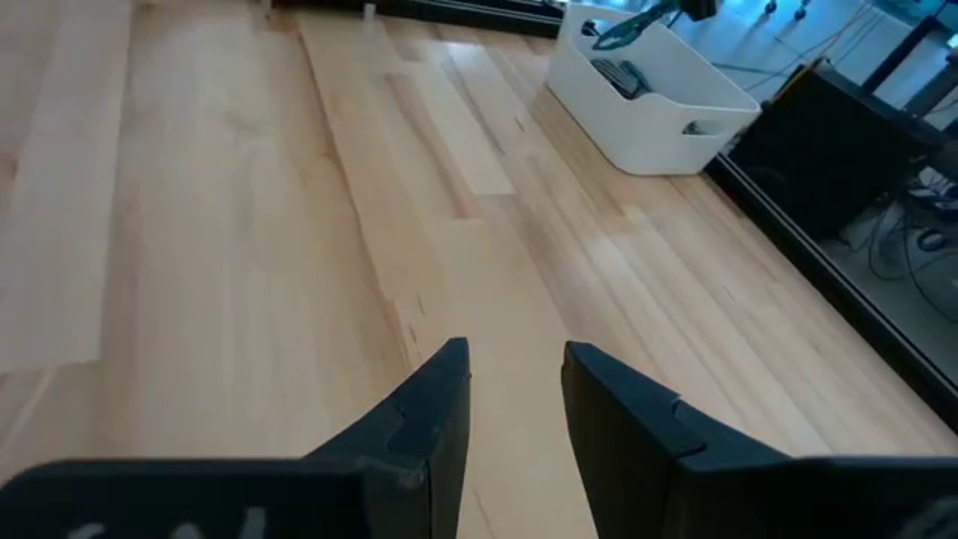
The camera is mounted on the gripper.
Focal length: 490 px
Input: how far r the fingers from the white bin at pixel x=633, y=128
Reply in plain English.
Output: roughly 38.5 cm
